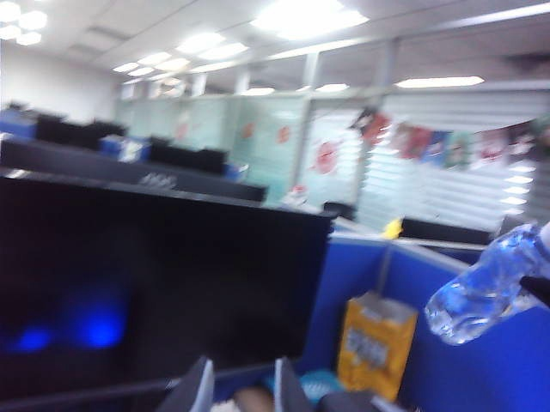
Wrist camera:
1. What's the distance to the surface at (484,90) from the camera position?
Maybe 2.242 metres.
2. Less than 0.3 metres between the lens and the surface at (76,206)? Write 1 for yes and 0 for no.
0
